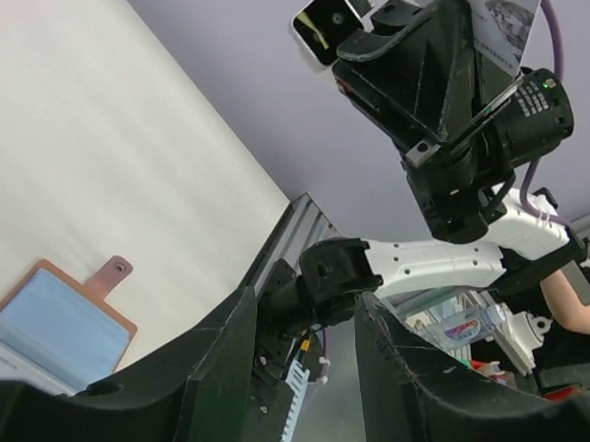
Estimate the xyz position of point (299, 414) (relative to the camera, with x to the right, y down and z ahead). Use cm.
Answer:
(0.6, 23.0, 54.4)

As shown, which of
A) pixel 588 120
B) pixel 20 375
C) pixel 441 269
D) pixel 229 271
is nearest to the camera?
pixel 20 375

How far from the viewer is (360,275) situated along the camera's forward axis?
1.644ft

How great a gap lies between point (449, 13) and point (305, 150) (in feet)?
2.023

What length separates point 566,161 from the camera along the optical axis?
0.724 metres

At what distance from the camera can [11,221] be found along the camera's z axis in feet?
1.285

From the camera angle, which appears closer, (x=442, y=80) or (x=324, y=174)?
(x=442, y=80)

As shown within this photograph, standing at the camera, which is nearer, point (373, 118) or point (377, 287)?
point (373, 118)

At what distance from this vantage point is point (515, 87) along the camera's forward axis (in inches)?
10.29

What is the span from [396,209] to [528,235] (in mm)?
340

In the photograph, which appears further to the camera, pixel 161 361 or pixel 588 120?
pixel 588 120

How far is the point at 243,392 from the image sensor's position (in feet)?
0.405

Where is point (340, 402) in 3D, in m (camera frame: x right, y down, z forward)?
(0.061, 0.246, 0.619)

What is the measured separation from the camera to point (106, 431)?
0.150 feet

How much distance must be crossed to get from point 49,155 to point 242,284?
0.262 m

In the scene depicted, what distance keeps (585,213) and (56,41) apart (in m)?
0.809

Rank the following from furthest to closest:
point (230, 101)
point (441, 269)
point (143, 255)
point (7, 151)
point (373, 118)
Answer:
point (230, 101) → point (441, 269) → point (143, 255) → point (7, 151) → point (373, 118)

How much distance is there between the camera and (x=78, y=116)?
0.515 meters

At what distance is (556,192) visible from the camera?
751mm

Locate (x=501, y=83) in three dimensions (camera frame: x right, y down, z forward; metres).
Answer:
(0.111, -0.074, 0.252)

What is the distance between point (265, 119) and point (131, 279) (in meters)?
0.435

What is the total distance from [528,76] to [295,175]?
0.537m

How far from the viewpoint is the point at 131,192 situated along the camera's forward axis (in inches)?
20.47
